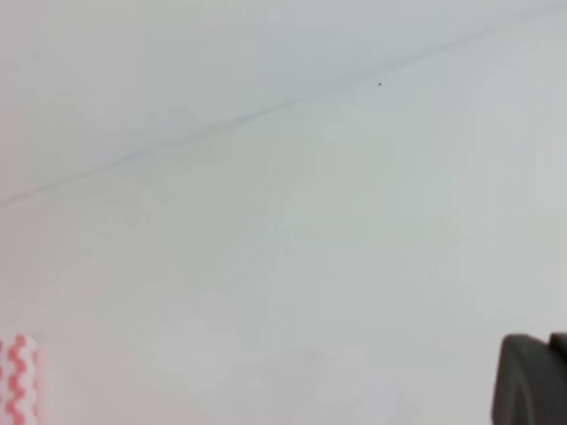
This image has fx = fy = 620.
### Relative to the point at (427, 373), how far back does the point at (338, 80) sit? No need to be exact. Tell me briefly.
Just about 26 cm.

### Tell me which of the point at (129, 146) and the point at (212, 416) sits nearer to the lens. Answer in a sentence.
The closer one is the point at (212, 416).

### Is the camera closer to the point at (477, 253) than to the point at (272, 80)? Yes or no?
Yes

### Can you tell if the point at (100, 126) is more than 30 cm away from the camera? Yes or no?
Yes

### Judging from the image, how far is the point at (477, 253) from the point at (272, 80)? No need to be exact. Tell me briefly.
About 27 cm, straight-line.

